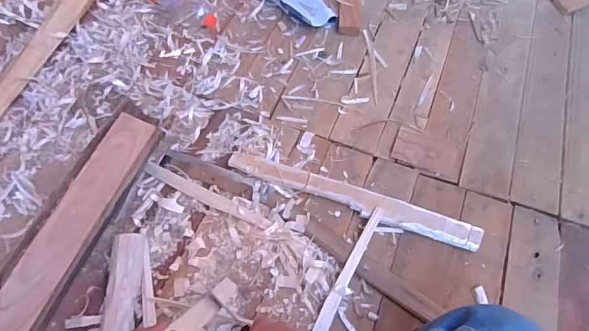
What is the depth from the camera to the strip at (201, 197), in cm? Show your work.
Opposite edges: (145, 167), (269, 227)
Actual size parallel to the image plane ≈ 23.0 cm
Size in the image = √((269 − 145)² + (227 − 167)²) = 138 px
Focal length ≈ 440 px
Distance from the camera = focal length × actual size ÷ size in the image = 440 × 23.0 ÷ 138 = 73.3 cm
